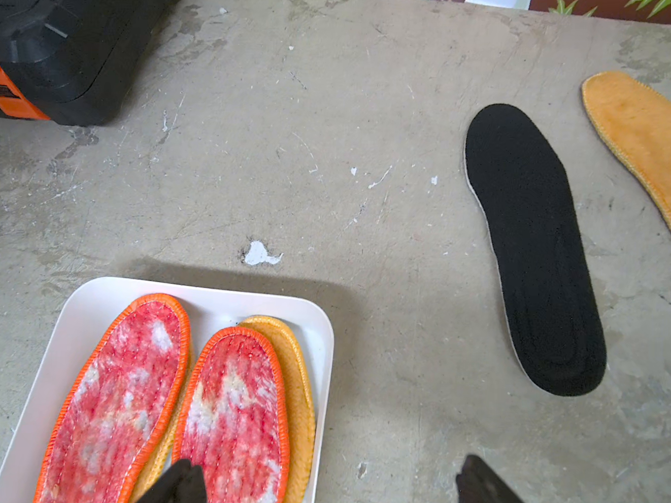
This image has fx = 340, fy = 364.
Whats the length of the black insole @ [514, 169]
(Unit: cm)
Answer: 24.0
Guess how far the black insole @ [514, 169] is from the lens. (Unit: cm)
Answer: 29.1
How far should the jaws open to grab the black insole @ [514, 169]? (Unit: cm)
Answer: 6.8
